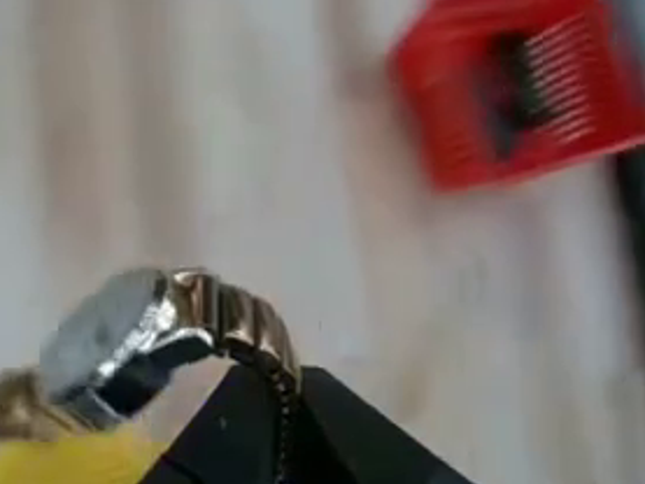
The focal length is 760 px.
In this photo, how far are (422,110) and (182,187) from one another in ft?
0.52

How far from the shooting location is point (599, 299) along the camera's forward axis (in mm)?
527

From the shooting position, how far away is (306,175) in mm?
420

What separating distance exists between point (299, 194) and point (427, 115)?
3.76 inches

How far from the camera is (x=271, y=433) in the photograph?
83 millimetres

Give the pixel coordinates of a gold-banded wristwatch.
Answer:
[138, 350]

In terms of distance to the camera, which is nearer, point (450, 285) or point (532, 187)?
point (450, 285)

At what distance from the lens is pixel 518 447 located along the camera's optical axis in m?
0.46

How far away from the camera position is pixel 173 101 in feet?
1.27

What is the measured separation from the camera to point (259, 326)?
0.10 meters

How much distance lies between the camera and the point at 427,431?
42.4 cm

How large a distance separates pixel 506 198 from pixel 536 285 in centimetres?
5.7

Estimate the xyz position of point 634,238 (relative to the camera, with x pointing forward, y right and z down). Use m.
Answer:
(0.557, 0.211, -0.002)

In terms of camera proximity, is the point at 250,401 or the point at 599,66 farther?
the point at 599,66

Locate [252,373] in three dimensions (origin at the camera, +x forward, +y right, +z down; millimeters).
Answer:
(100, -9, 18)

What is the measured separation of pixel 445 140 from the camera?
448mm

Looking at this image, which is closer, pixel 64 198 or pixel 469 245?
pixel 64 198

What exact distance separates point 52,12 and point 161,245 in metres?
0.13
